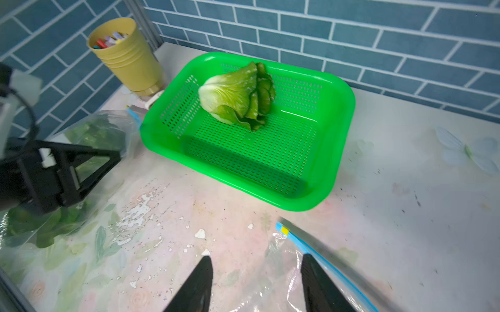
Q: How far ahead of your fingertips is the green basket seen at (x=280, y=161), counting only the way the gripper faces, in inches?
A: 11.2
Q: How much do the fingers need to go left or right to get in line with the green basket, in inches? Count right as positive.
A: 2.3
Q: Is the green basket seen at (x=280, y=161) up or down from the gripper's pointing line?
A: down
